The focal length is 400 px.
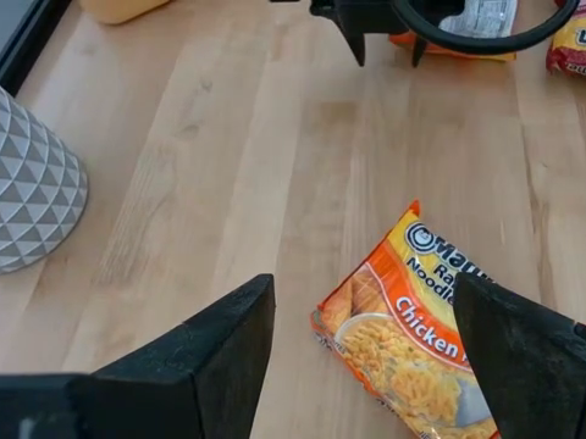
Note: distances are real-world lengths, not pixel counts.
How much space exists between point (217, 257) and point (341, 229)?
0.096 metres

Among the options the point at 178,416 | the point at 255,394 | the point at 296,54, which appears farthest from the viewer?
the point at 296,54

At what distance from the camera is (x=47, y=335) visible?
0.304m

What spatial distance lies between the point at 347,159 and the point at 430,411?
197 millimetres

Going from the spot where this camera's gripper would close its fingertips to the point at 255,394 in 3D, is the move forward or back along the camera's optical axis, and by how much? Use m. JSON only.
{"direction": "back", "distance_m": 0.020}

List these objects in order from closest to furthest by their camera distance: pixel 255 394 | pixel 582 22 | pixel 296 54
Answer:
pixel 255 394, pixel 582 22, pixel 296 54

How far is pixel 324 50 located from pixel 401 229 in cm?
21.9

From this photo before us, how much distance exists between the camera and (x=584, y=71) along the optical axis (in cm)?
29.5

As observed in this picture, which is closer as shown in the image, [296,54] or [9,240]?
[9,240]

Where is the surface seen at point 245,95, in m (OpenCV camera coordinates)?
(-0.043, -0.115, 0.376)

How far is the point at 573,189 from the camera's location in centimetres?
27.7

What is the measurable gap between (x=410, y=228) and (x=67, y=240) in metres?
0.272

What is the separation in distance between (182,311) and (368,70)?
0.865ft

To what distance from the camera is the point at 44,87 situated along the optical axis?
16.79 inches

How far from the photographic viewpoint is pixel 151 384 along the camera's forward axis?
1.89 inches

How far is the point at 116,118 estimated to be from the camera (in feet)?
1.281

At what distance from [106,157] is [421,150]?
0.906 ft

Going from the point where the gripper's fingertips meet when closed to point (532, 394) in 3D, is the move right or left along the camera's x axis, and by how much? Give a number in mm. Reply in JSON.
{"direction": "right", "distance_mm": 22}

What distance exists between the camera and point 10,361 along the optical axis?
301 mm

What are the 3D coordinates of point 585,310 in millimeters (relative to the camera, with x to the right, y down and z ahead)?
(193, 60, 240)

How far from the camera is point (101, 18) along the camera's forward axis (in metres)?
0.439

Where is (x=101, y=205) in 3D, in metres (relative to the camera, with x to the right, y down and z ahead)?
(-0.159, -0.012, 0.348)

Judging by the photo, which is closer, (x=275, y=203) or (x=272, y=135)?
(x=275, y=203)

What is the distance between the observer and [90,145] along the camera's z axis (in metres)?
0.381

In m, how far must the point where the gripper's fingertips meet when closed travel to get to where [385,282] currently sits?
0.136

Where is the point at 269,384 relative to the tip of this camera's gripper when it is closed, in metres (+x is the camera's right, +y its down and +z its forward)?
(-0.037, 0.088, 0.152)
